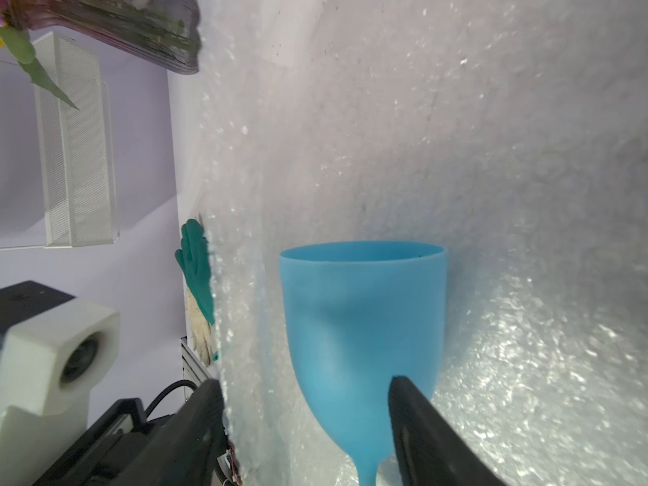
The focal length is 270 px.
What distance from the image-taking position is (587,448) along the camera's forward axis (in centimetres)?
12.4

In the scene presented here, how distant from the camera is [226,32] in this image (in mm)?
347

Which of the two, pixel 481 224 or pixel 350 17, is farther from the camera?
pixel 350 17

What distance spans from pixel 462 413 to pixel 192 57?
20.56 inches

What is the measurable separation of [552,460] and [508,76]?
16.3 cm

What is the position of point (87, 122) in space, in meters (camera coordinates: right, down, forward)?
(-0.410, -0.195, 0.435)

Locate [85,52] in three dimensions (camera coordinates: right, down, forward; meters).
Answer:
(-0.421, -0.313, 0.439)

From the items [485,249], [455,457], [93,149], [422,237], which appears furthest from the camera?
[93,149]

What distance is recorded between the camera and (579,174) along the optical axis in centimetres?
11.8

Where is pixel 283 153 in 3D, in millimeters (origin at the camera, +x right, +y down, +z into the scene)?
(-42, -84, 271)

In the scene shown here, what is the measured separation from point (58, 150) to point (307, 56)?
1.811ft

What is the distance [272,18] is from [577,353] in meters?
0.333

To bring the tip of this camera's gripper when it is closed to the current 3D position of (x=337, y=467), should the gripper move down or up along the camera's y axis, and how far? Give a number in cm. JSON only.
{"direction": "down", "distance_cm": 13.6}

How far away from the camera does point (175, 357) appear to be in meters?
0.668

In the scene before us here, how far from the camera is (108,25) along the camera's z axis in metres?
0.335

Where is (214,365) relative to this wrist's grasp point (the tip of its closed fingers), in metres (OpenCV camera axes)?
(-0.190, 0.154, 0.379)

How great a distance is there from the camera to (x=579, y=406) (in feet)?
0.408

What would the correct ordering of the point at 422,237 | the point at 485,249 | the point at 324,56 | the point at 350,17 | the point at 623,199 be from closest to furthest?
1. the point at 623,199
2. the point at 485,249
3. the point at 422,237
4. the point at 350,17
5. the point at 324,56

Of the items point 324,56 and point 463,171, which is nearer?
point 463,171

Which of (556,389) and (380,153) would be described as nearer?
(556,389)

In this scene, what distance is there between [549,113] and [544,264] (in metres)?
0.060

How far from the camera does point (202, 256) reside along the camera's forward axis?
1.414ft

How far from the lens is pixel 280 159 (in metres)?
0.275

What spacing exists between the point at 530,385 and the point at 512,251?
0.192 feet

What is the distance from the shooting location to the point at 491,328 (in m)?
0.147

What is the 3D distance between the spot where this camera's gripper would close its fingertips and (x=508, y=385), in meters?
0.109

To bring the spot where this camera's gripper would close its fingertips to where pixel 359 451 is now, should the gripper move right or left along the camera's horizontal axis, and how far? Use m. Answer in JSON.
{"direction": "right", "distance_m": 0.022}
